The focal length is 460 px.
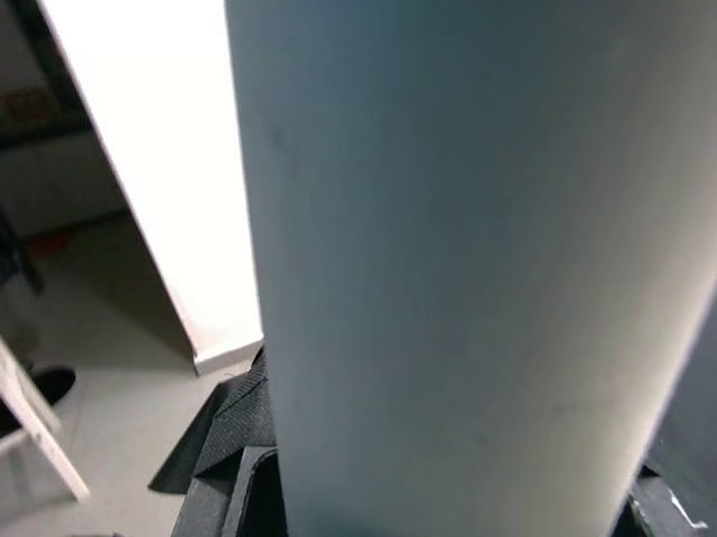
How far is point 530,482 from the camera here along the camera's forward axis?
53mm

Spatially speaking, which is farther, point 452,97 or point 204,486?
point 204,486

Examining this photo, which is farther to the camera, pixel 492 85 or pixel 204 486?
pixel 204 486

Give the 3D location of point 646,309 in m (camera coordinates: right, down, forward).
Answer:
(0.028, 0.004, 0.044)

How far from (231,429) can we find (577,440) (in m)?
0.051

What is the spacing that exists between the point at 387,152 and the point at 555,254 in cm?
1.7

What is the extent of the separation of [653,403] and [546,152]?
3.5 cm

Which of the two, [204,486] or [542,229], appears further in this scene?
[204,486]

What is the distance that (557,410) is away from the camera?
0.155 feet

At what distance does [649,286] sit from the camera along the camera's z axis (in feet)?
0.139

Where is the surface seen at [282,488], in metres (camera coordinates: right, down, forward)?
(-0.011, 0.033, 0.065)

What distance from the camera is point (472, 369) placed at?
0.045m

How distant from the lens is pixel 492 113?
0.035 m

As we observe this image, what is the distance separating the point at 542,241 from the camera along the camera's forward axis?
1.54 inches

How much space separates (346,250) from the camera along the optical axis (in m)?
0.043

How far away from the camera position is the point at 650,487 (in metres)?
0.065

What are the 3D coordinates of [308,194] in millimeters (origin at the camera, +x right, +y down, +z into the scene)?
(-5, -7, 43)

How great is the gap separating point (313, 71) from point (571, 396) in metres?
0.041

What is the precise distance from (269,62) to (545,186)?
27 mm

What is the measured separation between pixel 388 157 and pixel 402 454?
0.111 feet

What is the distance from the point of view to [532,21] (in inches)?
1.30
